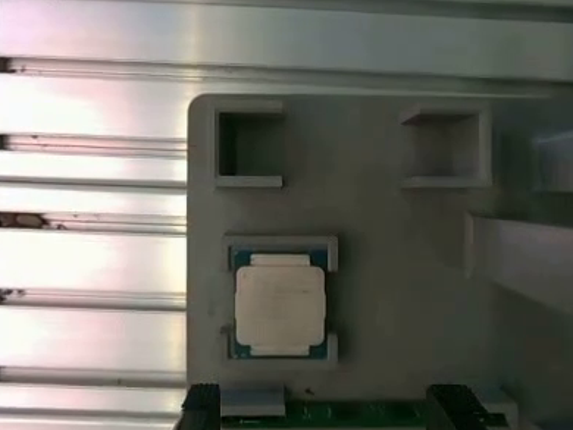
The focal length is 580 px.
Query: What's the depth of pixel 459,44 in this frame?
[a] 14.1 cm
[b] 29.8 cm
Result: b
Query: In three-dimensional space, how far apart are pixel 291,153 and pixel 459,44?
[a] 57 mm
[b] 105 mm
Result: b
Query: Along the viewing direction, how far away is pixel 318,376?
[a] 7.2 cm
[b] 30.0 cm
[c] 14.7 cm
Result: b
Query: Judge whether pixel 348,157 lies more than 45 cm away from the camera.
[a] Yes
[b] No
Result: b
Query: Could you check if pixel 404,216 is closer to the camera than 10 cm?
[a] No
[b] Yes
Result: a
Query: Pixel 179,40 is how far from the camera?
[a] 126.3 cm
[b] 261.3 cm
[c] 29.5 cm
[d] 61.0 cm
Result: c
